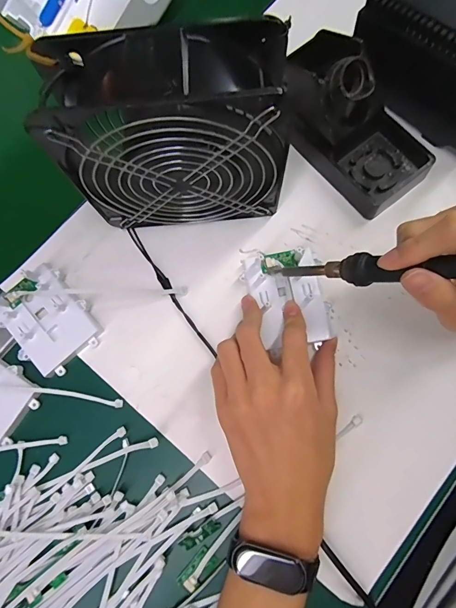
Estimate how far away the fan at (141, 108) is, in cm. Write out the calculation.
Edges: (26, 118), (279, 117)
Actual span ≈ 18.7 cm
Apparent span = √((279 − 26)² + (118 − 117)²) = 253 px
Focal length ≈ 370 px
Distance = focal length × actual span ÷ apparent span = 370 × 18.7 ÷ 253 = 27.3 cm
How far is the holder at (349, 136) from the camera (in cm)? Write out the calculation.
Edges: (297, 48), (395, 201)
Actual span ≈ 15.2 cm
Apparent span = √((395 − 297)² + (201 − 48)²) = 182 px
Distance = focal length × actual span ÷ apparent span = 370 × 15.2 ÷ 182 = 30.9 cm
